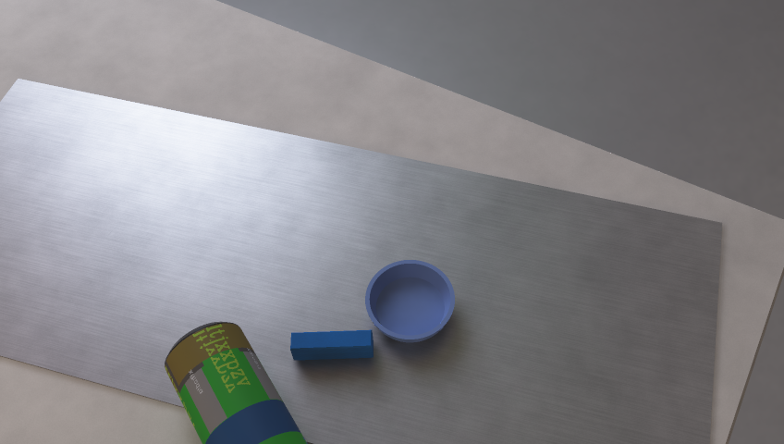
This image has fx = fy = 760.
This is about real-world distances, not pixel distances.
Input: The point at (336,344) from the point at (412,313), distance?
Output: 6.0 cm
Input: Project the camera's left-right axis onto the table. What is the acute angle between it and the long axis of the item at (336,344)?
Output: 1 degree
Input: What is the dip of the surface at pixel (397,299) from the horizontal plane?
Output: 0 degrees
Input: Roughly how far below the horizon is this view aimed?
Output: 56 degrees
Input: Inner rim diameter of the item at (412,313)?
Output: 5.5 cm
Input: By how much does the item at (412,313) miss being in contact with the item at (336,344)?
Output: 0.4 cm
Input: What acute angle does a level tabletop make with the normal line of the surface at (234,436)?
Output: 73 degrees
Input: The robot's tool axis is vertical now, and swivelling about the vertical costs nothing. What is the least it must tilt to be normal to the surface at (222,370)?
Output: 8 degrees
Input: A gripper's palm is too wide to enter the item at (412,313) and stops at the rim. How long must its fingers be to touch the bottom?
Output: 1.3 cm
